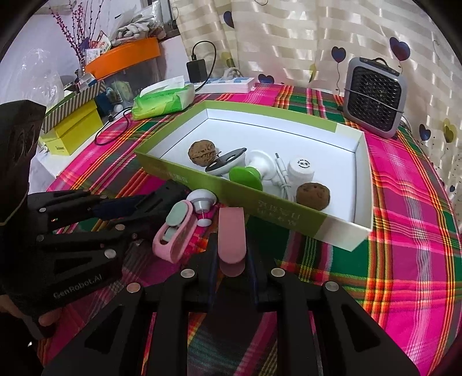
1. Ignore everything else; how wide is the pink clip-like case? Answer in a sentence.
It's about 1.7 centimeters across.
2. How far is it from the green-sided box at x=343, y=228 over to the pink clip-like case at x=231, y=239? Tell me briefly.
Somewhere around 7.8 centimeters.
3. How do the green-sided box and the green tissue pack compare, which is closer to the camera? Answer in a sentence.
The green-sided box is closer to the camera.
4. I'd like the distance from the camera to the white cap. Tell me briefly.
Around 15.6 centimeters.
